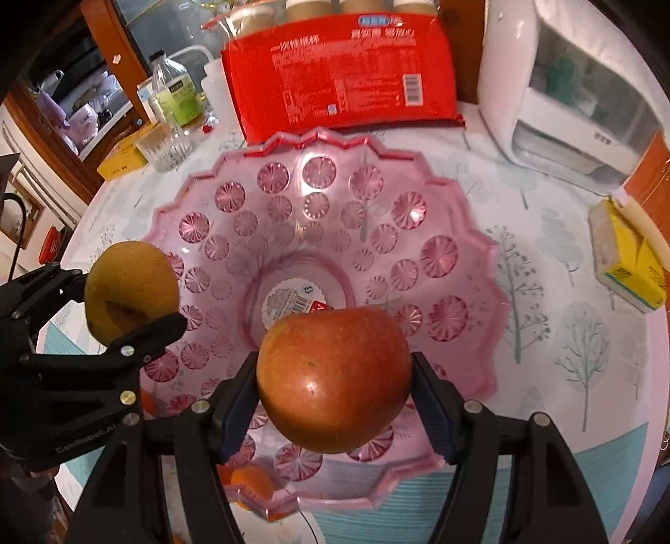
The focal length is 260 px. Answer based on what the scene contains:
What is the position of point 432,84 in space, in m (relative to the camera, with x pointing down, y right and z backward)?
(-0.249, 0.118, -0.222)

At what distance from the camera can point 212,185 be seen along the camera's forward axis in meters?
0.20

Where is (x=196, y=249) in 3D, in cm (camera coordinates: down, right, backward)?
(-3.5, -12.6, -20.4)

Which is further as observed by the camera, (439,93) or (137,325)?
(439,93)

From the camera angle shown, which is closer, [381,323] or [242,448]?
[381,323]

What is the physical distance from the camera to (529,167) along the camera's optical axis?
0.23 meters

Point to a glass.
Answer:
[166,147]

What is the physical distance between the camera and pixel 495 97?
20.6 centimetres

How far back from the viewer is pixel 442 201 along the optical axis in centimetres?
15.9

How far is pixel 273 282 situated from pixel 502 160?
1.031 feet

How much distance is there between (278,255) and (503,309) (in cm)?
18.4

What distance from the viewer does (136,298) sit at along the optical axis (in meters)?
0.11

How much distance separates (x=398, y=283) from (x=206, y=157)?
1.132 ft

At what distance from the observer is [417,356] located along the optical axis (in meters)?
0.11

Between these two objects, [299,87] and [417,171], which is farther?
[299,87]

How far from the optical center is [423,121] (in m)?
0.29

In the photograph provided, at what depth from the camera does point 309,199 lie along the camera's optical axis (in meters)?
0.22

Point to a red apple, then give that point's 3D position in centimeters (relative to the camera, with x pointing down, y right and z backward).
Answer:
(335, 377), at (3.0, 0.0, -8.2)

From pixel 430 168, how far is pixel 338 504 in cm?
21.4
